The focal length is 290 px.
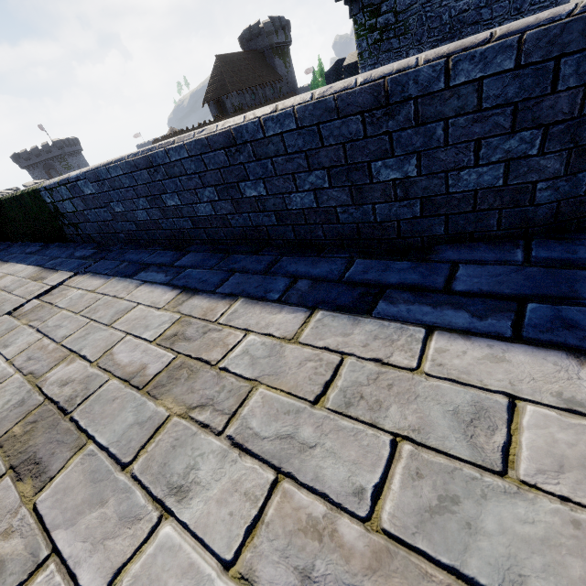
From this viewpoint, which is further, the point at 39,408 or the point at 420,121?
the point at 39,408

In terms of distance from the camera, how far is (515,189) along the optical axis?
5.21ft

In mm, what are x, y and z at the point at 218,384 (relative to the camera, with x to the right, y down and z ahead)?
(-379, 462, 1487)

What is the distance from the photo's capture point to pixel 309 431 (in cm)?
111

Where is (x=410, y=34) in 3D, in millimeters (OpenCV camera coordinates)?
(5208, -11449, 12969)

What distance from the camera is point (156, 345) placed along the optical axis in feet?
6.26

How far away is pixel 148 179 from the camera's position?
2.99 m

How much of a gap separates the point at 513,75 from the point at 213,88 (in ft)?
195

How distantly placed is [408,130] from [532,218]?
33.5 inches

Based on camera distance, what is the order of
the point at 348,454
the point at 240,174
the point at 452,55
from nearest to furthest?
the point at 348,454 < the point at 452,55 < the point at 240,174

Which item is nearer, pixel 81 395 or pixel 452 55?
pixel 452 55

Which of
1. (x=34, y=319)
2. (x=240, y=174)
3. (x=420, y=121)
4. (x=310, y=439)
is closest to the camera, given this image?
(x=310, y=439)

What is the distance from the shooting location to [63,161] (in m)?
70.4

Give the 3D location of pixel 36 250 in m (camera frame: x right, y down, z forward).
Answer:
(-5.14, -0.85, 5.87)

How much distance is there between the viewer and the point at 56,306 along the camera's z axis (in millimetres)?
3027

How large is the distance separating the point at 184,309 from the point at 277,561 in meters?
1.70

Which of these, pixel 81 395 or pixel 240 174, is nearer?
pixel 81 395

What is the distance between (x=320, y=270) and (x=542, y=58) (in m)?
1.47

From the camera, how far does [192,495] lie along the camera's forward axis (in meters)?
1.04

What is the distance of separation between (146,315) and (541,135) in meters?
2.65

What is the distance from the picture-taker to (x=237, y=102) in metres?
48.4

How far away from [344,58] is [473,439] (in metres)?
25.8

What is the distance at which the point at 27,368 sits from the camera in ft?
7.09
